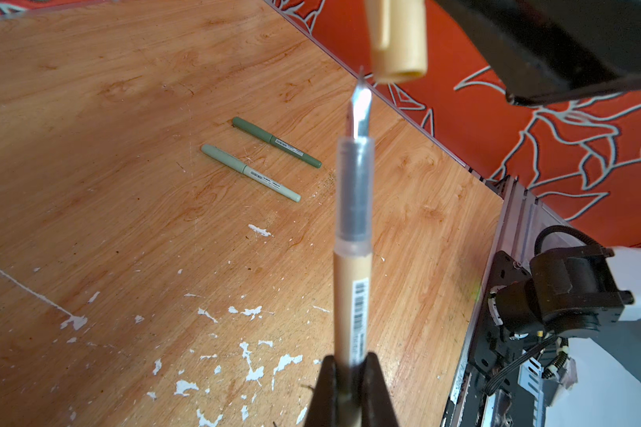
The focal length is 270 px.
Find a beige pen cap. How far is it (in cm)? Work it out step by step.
Location: (395, 8)
Edge pixels: (369, 36), (426, 34)
Apparent size = √((426 - 369)² + (36 - 34)²) = 57 px
True size ≈ 1.3 cm
Distance = focal length · true size / apparent size = 270 · 1.3 / 57 = 6.2 cm
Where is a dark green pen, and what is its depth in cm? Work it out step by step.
Location: (238, 121)
Edge pixels: (232, 119), (321, 165)
Apparent size = √((321 - 232)² + (165 - 119)²) = 100 px
True size ≈ 13.9 cm
Distance = focal length · true size / apparent size = 270 · 13.9 / 100 = 37.5 cm
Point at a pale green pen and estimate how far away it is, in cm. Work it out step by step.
Location: (211, 151)
Edge pixels: (202, 146), (300, 198)
Apparent size = √((300 - 202)² + (198 - 146)²) = 111 px
True size ≈ 13.9 cm
Distance = focal length · true size / apparent size = 270 · 13.9 / 111 = 33.8 cm
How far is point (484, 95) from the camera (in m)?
0.530
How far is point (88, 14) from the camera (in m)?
0.387
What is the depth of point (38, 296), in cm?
23.0
